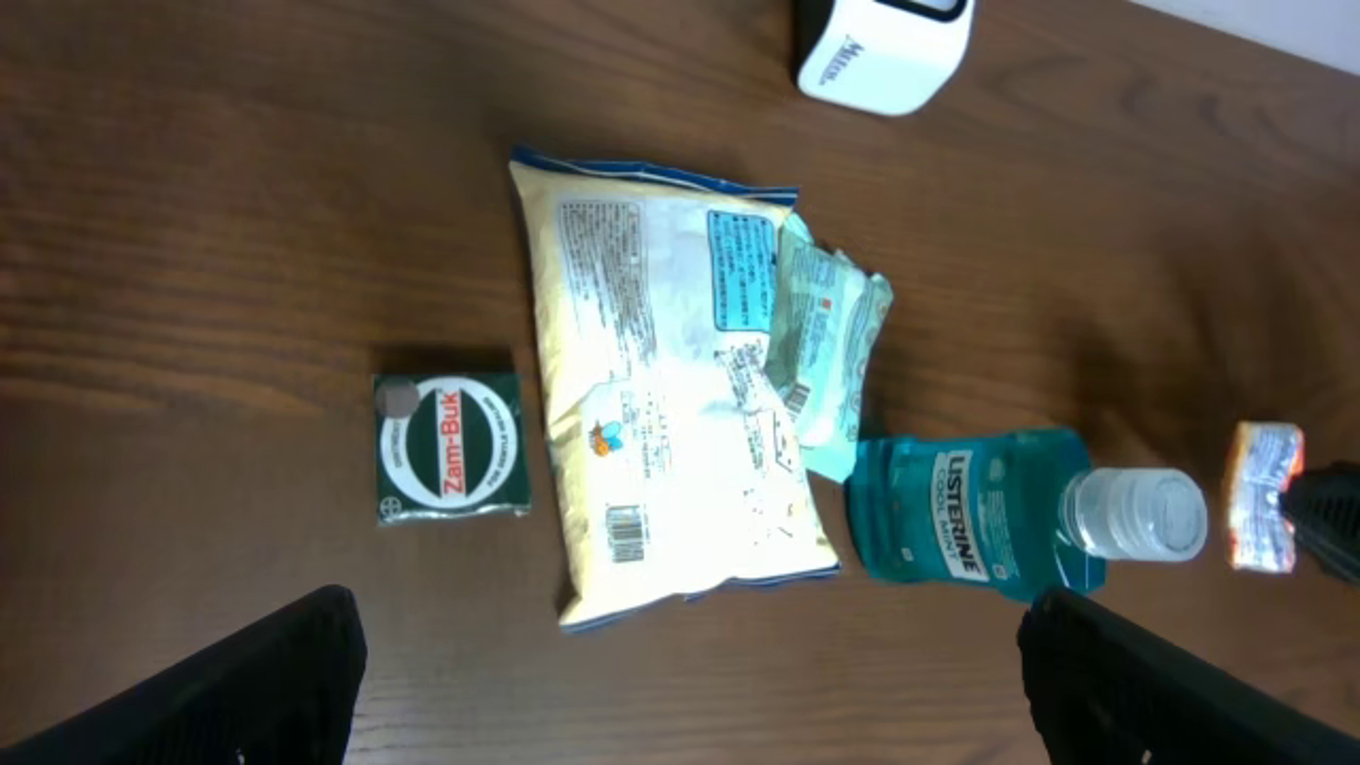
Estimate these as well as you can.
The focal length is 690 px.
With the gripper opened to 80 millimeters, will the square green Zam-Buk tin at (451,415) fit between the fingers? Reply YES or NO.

YES.

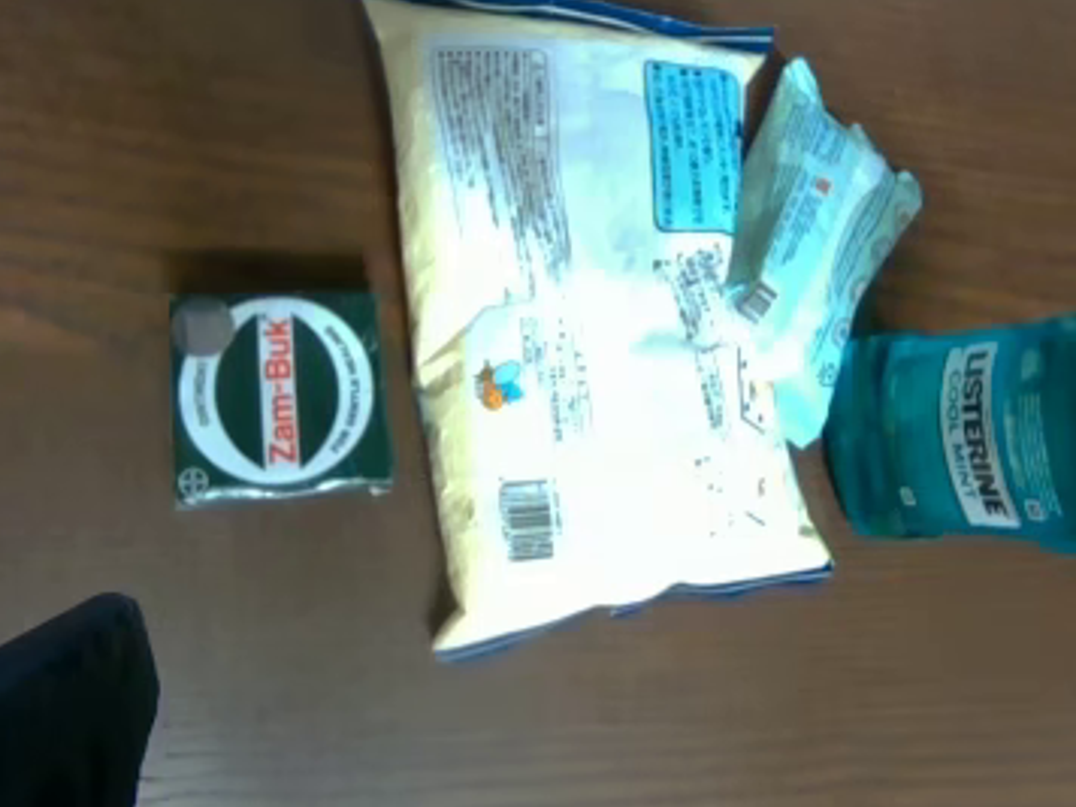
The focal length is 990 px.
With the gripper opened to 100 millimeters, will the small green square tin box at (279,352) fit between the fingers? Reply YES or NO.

YES.

